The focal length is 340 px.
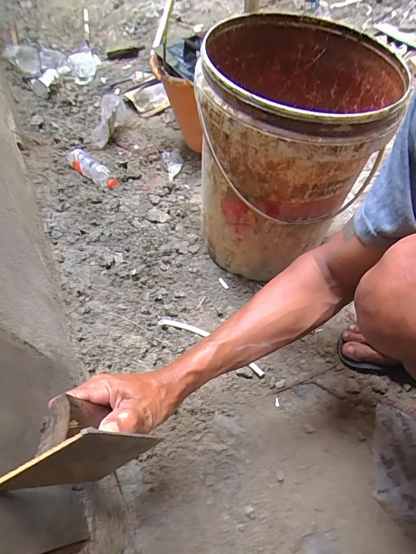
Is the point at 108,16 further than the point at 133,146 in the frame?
Yes

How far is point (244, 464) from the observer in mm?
488

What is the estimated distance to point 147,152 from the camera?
990mm

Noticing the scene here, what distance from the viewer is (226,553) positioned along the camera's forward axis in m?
0.419

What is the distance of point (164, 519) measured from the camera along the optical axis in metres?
0.428

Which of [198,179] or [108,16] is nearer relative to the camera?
[198,179]

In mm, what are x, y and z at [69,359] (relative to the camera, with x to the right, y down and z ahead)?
(-209, 126, 505)

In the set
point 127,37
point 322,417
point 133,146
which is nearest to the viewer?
point 322,417

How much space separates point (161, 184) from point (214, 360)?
0.618m

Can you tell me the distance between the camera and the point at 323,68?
2.036 ft

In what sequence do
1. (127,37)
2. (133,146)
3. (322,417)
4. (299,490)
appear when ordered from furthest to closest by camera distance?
(127,37) > (133,146) > (322,417) > (299,490)

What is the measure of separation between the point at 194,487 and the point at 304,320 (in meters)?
0.284

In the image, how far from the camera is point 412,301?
243mm

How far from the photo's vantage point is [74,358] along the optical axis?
1.727 ft

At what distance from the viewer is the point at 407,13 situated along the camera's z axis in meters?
1.182

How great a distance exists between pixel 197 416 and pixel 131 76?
1179 mm

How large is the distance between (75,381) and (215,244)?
364 millimetres

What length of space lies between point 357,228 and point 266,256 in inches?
11.10

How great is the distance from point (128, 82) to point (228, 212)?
873 mm

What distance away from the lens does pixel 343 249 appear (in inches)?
15.22

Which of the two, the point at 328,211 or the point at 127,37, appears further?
the point at 127,37

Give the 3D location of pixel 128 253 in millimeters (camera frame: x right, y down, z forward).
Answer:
(-164, -47, 710)

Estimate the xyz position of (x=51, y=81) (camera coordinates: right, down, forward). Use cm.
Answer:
(-50.3, -62.7, 116.0)
